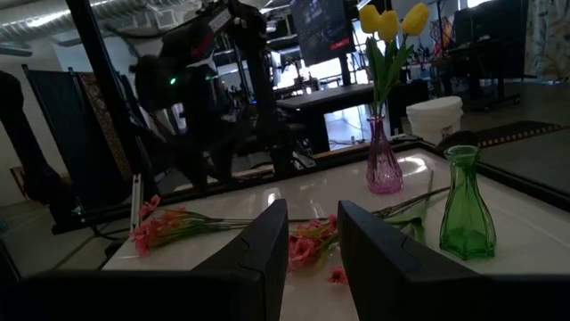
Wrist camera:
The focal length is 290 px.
(1) Where would you grab the green vase, its right or left side, to pull it in toward the middle of the image?
Solution: left
(2) If the bloom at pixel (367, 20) and the green vase are sorted by x with reverse=False, which ends up last, the bloom or the green vase?
Solution: the green vase
(3) Which of the bloom or the green vase would a wiper moving upward from the image's bottom border reach sooner?
Solution: the green vase
(4) If you crop this photo a little at a time from the top edge, which of the bloom or the green vase gets cut off first?
Solution: the bloom
